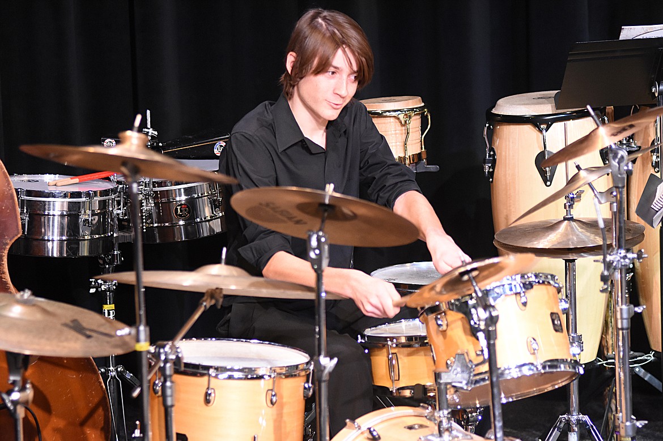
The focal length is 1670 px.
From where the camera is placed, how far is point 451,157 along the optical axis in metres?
7.14

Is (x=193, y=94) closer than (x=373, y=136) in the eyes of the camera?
No

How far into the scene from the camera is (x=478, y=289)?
11.9ft

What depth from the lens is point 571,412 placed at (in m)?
5.36

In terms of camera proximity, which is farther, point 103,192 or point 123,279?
point 103,192

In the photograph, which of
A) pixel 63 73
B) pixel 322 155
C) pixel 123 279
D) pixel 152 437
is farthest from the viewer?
pixel 63 73

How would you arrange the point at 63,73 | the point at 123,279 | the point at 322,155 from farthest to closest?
the point at 63,73, the point at 322,155, the point at 123,279

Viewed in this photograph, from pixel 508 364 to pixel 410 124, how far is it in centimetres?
249

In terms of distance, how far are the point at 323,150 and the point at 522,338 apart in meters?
1.29

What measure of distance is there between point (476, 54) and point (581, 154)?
258 cm

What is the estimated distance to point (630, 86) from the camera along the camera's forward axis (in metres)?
5.52

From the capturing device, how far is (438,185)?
7.25m

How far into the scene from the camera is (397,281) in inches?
203

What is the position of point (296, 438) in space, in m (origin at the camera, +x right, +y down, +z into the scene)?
(-0.09, 0.55, 4.24)

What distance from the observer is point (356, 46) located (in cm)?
484

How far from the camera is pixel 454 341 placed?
4.05 metres

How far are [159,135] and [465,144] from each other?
1.30 meters

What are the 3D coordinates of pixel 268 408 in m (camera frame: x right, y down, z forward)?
(-0.15, 0.46, 4.04)

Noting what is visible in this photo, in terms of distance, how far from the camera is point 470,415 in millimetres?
4895

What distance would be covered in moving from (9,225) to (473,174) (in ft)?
9.21

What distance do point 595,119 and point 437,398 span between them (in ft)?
2.72

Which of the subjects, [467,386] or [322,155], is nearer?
[467,386]

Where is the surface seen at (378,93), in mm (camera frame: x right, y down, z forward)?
(199, -540, 7094)
